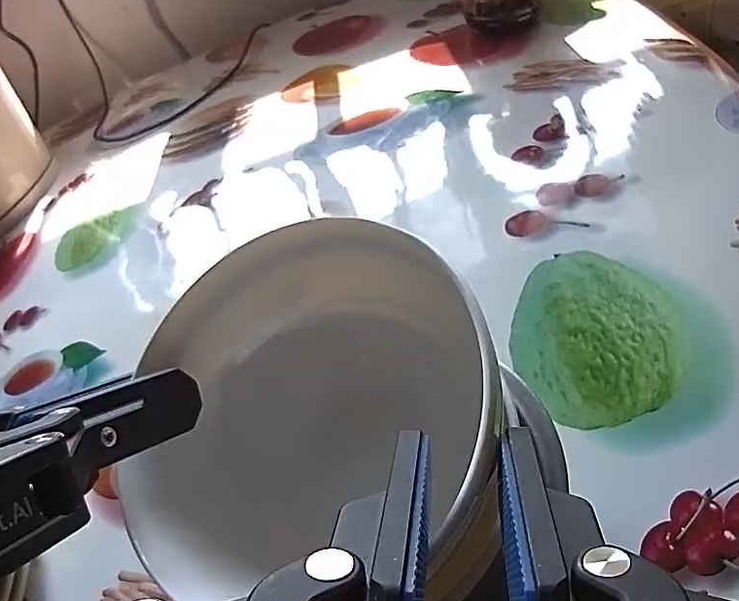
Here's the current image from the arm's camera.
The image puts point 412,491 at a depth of 98 millimetres.
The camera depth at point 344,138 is 397 millimetres.
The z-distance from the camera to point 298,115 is 445 millimetres.
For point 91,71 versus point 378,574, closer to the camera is point 378,574.
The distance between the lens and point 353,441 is 157 millimetres.
